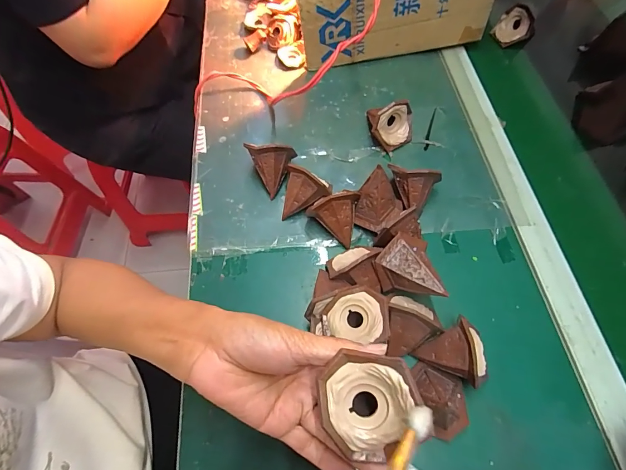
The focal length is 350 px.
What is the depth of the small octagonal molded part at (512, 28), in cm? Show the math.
Edge pixels: (496, 41), (532, 13)
Actual span ≈ 7.8 cm
Span in pixels = √((532 - 496)² + (41 - 13)²) = 46 px
Depth = focal length × actual span / span in pixels = 350 × 7.8 / 46 = 59.3 cm
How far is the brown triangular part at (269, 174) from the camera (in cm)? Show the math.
Edge pixels: (272, 144), (271, 199)
Actual span ≈ 7.1 cm
Span in pixels = √((272 - 271)² + (199 - 144)²) = 55 px
Depth = focal length × actual span / span in pixels = 350 × 7.1 / 55 = 45.2 cm
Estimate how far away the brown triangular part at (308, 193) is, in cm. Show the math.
Edge pixels: (289, 163), (289, 217)
Actual span ≈ 6.5 cm
Span in pixels = 217 - 163 = 54 px
Depth = focal length × actual span / span in pixels = 350 × 6.5 / 54 = 42.1 cm
